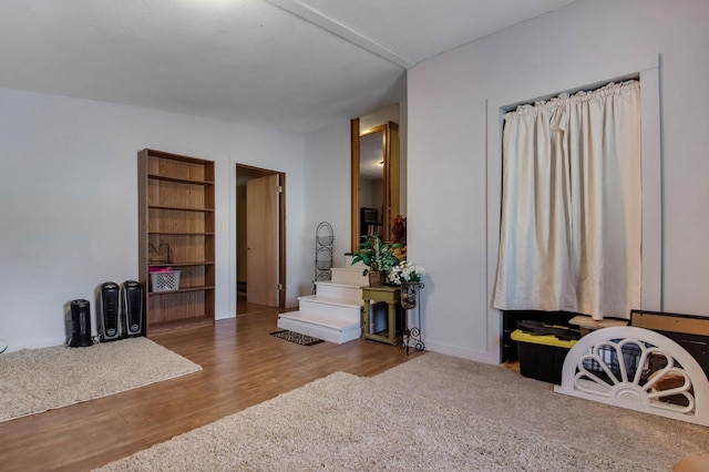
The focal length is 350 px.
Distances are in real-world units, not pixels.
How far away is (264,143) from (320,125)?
91cm

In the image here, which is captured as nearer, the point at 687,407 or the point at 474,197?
the point at 687,407

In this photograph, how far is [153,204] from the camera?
4.30 m

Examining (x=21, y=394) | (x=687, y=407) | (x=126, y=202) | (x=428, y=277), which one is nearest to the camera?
(x=687, y=407)

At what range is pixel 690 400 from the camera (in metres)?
1.94

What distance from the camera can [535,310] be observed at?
284 centimetres

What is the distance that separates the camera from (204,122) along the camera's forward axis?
4.70 m

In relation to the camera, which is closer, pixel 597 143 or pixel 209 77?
pixel 597 143

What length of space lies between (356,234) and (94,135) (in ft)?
11.0

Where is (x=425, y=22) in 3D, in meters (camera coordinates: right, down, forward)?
(0.56, -1.66, 2.72)

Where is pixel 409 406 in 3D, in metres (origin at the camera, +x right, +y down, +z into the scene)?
(0.33, 1.03, 2.12)

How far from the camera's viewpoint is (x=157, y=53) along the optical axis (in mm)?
2990

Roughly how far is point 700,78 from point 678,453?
210 centimetres

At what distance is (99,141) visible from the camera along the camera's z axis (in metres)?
3.89

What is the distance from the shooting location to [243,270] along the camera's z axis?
24.7 ft

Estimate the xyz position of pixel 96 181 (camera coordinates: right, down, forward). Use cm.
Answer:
(-286, -61, 388)

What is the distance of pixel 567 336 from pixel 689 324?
647 mm

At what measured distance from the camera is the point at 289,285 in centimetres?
561

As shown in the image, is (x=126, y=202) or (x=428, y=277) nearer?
(x=428, y=277)

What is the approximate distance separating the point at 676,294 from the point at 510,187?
1252 millimetres

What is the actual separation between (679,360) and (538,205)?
129 cm

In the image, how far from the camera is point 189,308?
462 cm

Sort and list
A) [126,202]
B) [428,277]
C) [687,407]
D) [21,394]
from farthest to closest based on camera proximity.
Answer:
[126,202] → [428,277] → [21,394] → [687,407]
